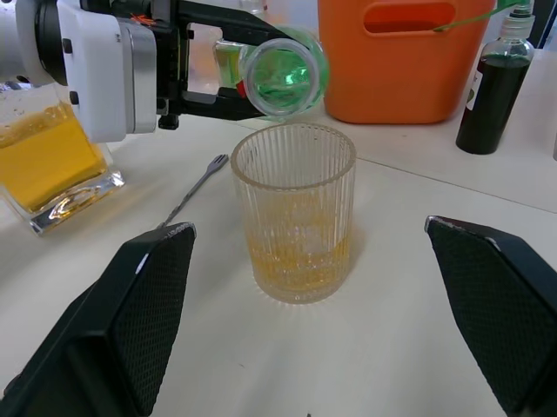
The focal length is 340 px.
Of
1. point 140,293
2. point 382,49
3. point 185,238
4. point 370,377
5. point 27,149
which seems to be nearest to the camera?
point 140,293

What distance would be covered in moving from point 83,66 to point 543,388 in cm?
16.2

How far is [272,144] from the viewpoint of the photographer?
21.2 cm

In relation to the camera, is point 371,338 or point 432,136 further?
point 432,136

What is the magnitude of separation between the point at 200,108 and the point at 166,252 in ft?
0.484

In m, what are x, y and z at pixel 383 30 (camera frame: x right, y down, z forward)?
(0.099, -0.165, 0.322)

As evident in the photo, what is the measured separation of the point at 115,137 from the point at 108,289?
10.3cm

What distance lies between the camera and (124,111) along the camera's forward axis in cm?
14.2

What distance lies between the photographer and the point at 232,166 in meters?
0.182

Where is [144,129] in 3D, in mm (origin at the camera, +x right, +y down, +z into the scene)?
(-60, -34, 153)

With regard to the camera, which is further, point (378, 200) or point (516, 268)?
point (378, 200)

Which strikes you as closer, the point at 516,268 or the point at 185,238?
the point at 516,268

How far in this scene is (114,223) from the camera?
0.295m

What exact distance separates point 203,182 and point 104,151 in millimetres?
92

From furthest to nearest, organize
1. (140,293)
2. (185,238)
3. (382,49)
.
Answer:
(382,49) → (185,238) → (140,293)

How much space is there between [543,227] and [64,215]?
38.6 centimetres

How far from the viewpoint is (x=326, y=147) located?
208mm

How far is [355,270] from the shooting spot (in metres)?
0.239

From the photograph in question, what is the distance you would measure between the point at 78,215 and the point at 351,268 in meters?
0.243

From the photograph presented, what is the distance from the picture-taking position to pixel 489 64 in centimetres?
28.0

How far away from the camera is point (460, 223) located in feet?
0.297

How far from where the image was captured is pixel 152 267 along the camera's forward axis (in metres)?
0.071

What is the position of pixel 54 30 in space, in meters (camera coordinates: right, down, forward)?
(-0.105, -0.082, 0.159)
